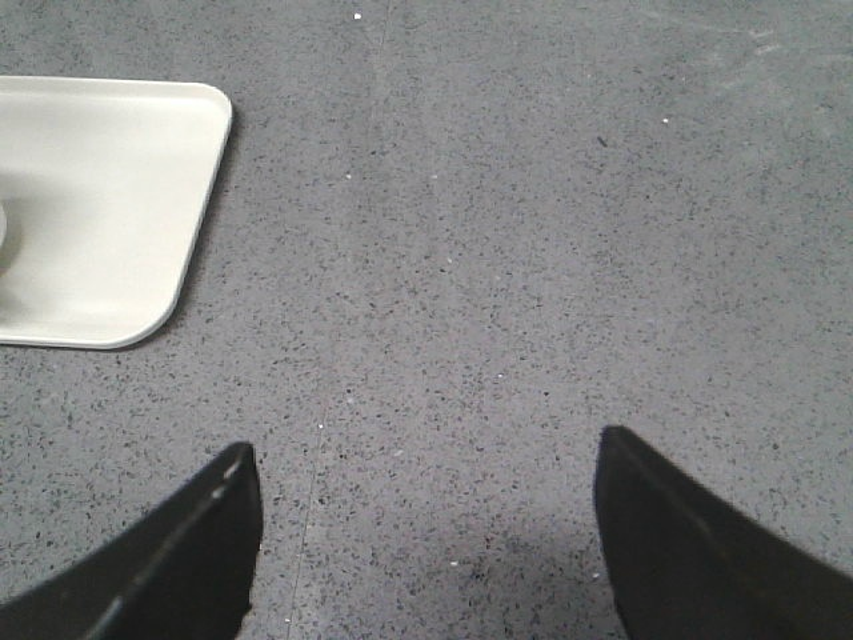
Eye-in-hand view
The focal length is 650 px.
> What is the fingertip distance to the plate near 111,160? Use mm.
420 millimeters
